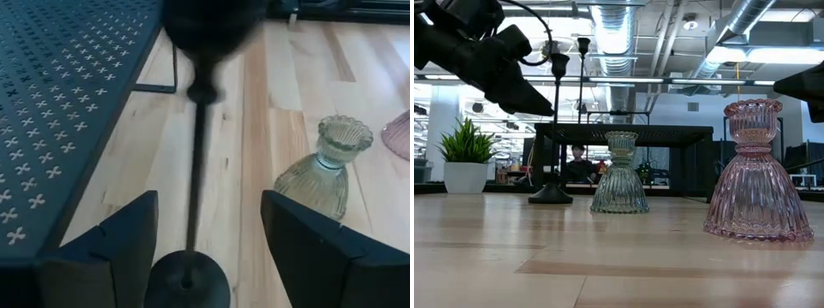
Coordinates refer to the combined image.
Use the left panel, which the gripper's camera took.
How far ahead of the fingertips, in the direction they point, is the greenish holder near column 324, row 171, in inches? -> About 5 in.
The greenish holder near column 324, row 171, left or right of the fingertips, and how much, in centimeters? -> My estimate is 11 cm to the right.
